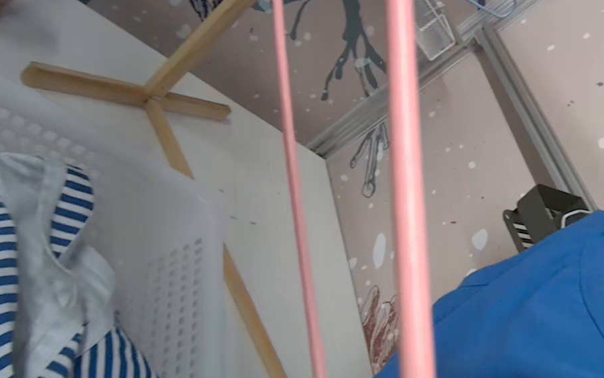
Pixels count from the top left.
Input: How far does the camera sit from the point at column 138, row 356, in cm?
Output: 36.1 centimetres
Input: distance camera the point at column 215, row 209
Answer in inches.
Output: 19.9 inches
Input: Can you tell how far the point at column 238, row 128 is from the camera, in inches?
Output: 32.0 inches
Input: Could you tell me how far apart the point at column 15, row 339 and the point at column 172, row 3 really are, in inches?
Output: 23.0 inches
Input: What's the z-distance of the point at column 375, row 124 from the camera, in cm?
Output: 97.0 centimetres
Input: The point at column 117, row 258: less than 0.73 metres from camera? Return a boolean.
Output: True
